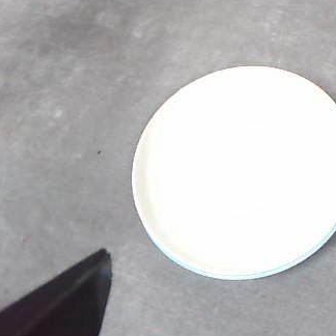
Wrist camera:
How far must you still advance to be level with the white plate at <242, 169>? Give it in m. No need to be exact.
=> 0.30 m
